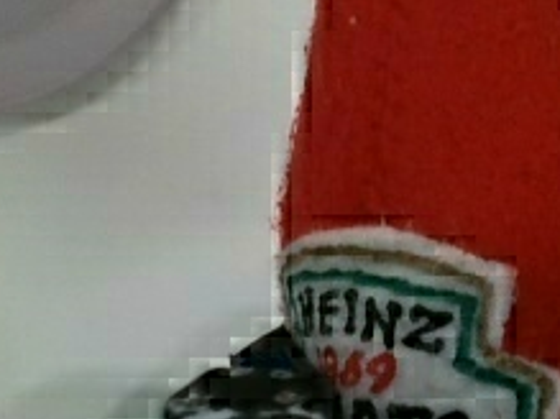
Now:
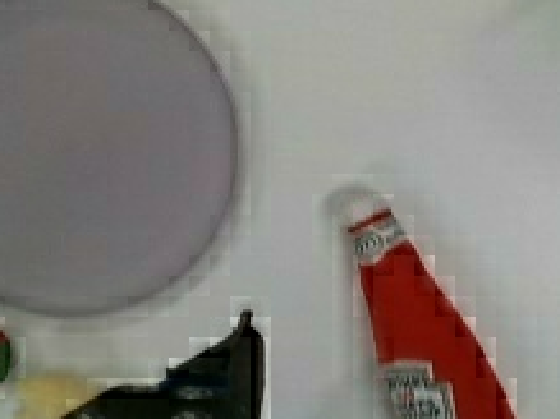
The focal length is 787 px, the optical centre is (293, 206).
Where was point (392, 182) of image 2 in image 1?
hidden
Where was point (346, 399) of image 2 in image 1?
out of view
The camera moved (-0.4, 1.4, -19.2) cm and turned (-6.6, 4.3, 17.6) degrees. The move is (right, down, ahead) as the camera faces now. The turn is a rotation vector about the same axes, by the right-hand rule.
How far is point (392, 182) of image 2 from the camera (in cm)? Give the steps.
Same point in image 1: hidden, so can't triangulate
Depth ≈ 56.1 cm
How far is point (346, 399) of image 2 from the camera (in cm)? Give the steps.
Same point in image 1: out of view, so can't triangulate
Depth ≈ 56.0 cm
